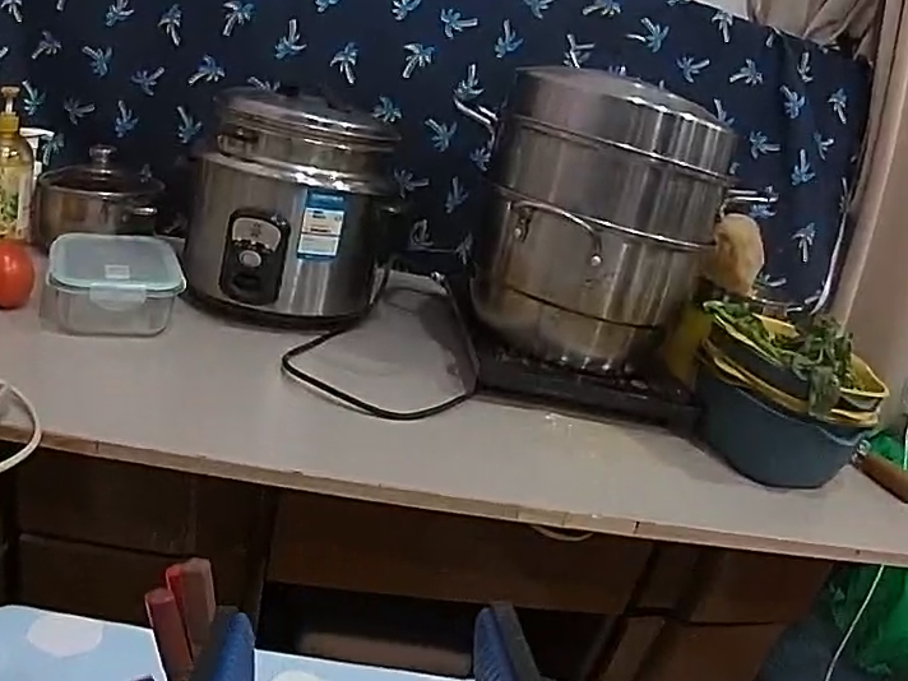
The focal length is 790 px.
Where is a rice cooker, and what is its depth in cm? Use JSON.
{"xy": [291, 227], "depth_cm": 86.2}
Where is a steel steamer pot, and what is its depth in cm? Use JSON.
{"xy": [610, 181], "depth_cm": 76.4}
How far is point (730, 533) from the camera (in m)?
0.698
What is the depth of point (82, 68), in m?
1.058
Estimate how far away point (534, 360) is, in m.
0.880
